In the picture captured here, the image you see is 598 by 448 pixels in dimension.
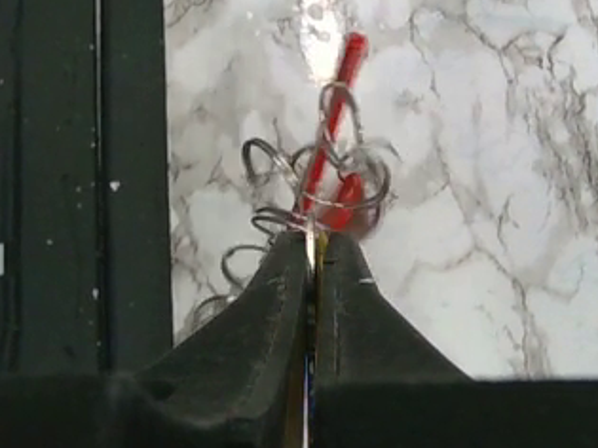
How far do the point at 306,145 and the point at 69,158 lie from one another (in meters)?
0.131

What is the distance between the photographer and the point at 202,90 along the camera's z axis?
1.399 ft

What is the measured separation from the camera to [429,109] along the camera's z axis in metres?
0.439

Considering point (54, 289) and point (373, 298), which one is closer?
point (373, 298)

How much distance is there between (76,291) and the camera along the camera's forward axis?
0.410 meters

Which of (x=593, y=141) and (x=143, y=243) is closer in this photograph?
(x=143, y=243)

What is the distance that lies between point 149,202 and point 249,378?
350mm

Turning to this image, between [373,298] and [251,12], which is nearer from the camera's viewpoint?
[373,298]

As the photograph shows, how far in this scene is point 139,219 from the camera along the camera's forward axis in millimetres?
420

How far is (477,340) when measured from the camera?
0.427 m

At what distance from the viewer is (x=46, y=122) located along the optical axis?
41.7 cm

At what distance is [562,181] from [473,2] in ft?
0.405

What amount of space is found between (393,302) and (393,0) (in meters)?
0.181

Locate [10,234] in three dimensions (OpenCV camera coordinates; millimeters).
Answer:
(-153, 5, 409)

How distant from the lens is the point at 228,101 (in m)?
0.427

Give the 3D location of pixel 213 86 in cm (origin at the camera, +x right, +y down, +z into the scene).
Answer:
(-4.9, -7.9, 42.7)

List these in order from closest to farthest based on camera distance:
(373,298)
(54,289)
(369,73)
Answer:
(373,298) → (54,289) → (369,73)

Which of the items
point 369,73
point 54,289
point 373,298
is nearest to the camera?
point 373,298

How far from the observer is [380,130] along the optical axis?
43.4 centimetres

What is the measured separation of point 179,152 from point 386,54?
0.135 meters

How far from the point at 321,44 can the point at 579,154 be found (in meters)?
0.172

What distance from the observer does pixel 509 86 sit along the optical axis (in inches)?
17.53

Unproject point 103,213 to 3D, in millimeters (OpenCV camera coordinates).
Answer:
(-107, -7, 419)
